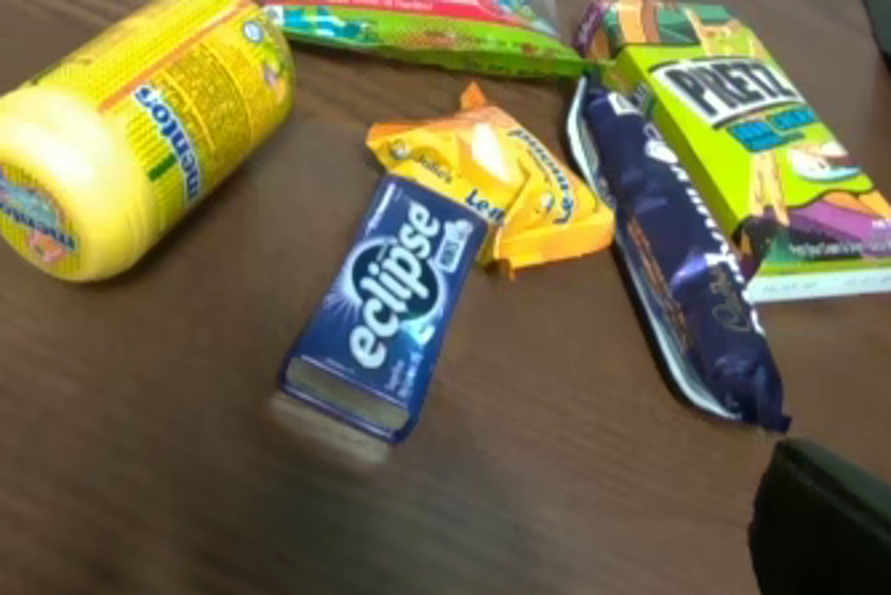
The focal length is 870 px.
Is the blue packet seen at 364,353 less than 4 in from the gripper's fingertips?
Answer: No.
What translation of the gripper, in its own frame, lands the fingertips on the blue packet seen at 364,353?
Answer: Right by 0.2 in / down by 2.9 in / forward by 4.7 in.
